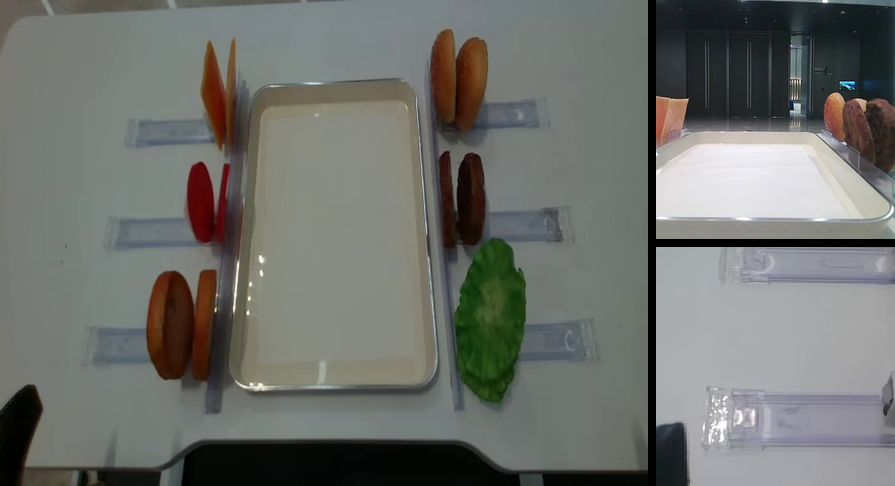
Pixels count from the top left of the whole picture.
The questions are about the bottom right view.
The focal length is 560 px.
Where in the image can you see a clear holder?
(805, 417)

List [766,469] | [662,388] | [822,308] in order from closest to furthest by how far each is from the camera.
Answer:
[766,469] → [662,388] → [822,308]

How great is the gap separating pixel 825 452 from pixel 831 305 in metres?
0.109

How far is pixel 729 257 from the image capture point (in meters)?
0.415

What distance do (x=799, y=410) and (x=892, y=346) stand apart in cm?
7.9

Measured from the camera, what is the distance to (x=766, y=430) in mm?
343

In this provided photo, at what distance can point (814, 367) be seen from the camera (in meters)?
0.366

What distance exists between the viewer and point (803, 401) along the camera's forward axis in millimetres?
353

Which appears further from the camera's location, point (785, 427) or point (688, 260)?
point (688, 260)

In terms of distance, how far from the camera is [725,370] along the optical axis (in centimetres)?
36.5

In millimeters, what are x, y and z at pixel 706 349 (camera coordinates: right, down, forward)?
(-45, -11, 374)

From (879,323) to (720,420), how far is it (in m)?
0.128

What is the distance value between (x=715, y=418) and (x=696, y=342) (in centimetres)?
5.8

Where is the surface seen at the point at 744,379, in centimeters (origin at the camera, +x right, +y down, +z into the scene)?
(-2.0, 0.8, 36.2)

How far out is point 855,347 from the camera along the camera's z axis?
373 millimetres

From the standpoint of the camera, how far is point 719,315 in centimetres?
38.8

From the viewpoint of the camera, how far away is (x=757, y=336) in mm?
379

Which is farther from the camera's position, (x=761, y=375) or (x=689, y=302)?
(x=689, y=302)
